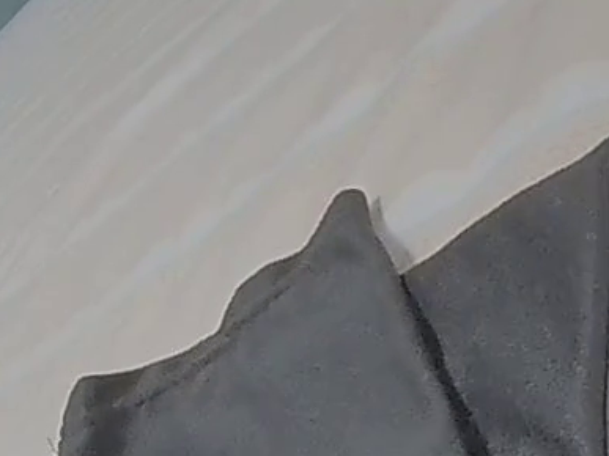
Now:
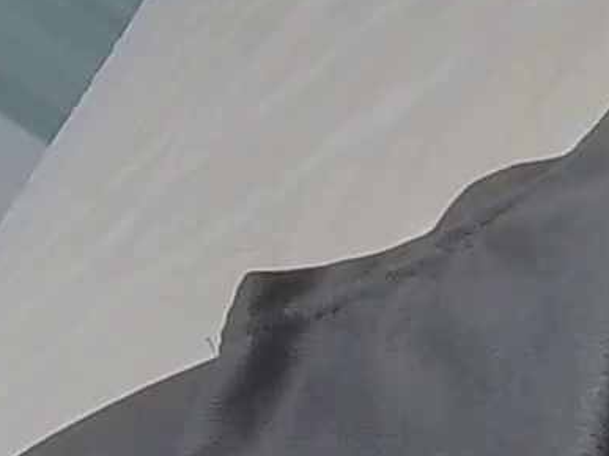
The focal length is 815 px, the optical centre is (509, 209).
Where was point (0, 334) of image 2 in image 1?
out of view
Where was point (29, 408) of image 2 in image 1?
out of view
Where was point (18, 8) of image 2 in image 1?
out of view
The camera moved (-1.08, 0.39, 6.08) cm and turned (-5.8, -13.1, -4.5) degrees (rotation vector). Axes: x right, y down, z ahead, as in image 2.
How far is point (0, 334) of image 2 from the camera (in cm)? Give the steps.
Same point in image 1: out of view, so can't triangulate
Estimated depth ≈ 55.8 cm
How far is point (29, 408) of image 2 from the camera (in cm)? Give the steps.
Same point in image 1: out of view, so can't triangulate
Estimated depth ≈ 39.1 cm
